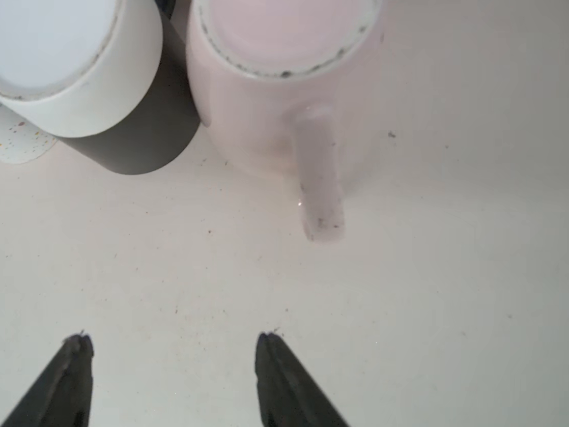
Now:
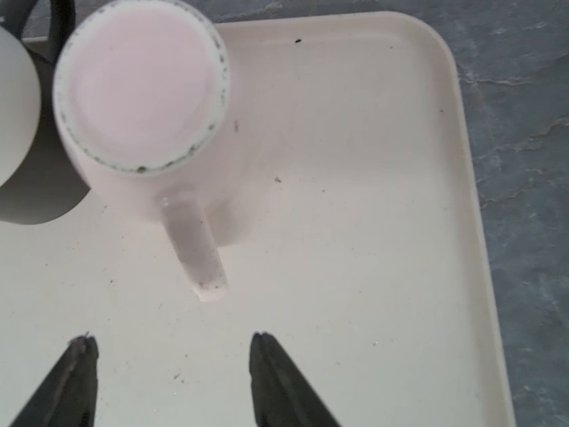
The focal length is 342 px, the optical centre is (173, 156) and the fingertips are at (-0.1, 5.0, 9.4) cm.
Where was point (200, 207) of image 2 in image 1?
[334, 126]
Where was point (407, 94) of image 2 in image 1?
[558, 38]
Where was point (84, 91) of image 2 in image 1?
[226, 4]
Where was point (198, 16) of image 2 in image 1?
out of view
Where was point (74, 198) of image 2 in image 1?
[178, 146]
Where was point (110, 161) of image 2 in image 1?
[252, 67]
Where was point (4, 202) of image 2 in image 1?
[122, 141]
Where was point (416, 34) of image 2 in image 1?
out of view
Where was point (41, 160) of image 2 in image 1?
[158, 97]
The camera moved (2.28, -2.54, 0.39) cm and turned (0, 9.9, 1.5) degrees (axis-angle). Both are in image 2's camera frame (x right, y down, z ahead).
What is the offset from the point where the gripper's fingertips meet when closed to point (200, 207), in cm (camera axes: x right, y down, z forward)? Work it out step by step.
Same point in image 1: (334, 126)
Lens distortion: small
With the camera's turn undone = (334, 126) rotated by (0, -9.9, -1.5) degrees = (266, 125)
Shift in y = 125 - 207 = -82 px
Pixels from centre = 125 - 156 = -31 px
Depth = (focal length * move down - pixels from centre * move ahead) / shift = (342 * (-2.54) - (-31) * 0.39) / (-82) = (-868.68 - (-12.09)) / (-82) = -856.59 / (-82) = 10.4 cm
Right of the camera = (x - centre x) * depth / focal length = (200 - 173) * 10.4 / 342 = 0.8 cm
Down from the camera = (y - centre y) * depth / focal length = (207 - 156) * 10.4 / 342 = 1.6 cm
From the fingertips = (right, down, depth) - fingertips = (0.8, 1.6, 10.4) - (-0.1, 5.0, 9.4) = (0.9, -3.4, 1.0) cm
If I closed now, would that point be between the fingertips? no
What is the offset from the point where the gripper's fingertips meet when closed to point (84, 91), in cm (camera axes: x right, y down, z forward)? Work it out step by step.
Same point in image 1: (226, 4)
Lens distortion: small
With the camera's turn undone = (226, 4) rotated by (0, -9.9, -1.5) degrees = (163, 5)
Shift in y = 5 - 91 = -86 px
Pixels from centre = 5 - 156 = -151 px
Depth = (focal length * move down - pixels from centre * move ahead) / shift = (342 * (-2.54) - (-151) * 0.39) / (-86) = (-868.68 - (-58.89)) / (-86) = -809.79 / (-86) = 9.4 cm
Right of the camera = (x - centre x) * depth / focal length = (84 - 173) * 9.4 / 342 = -2.4 cm
Down from the camera = (y - centre y) * depth / focal length = (91 - 156) * 9.4 / 342 = -1.8 cm
From the fingertips = (right, down, depth) - fingertips = (-2.4, -1.8, 9.4) - (-0.1, 5.0, 9.4) = (-2.3, -6.8, 0.0) cm
If I closed now, would that point be between the fingertips? no
